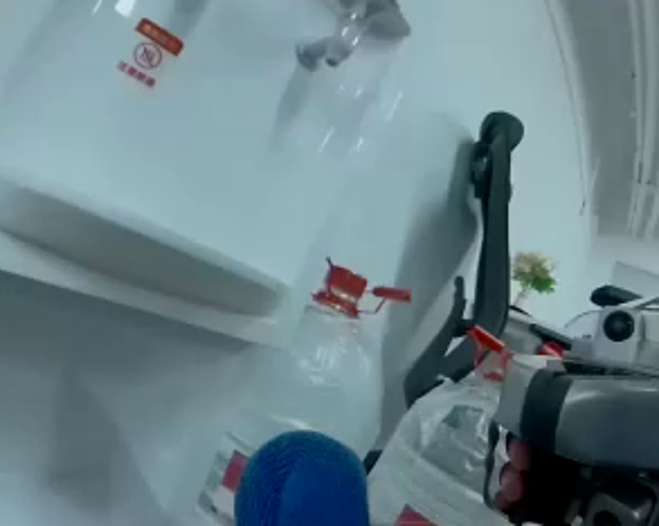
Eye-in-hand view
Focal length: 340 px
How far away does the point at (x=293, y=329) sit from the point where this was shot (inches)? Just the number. 12.3
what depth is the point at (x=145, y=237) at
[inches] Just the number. 7.0
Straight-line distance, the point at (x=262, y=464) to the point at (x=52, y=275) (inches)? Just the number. 6.8
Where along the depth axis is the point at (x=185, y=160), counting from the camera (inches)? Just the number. 9.5
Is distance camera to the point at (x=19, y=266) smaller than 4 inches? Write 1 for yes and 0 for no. 0
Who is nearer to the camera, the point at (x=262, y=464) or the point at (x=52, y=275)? point at (x=262, y=464)
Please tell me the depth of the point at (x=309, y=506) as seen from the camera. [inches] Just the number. 3.0
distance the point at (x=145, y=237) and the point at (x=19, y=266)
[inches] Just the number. 3.0
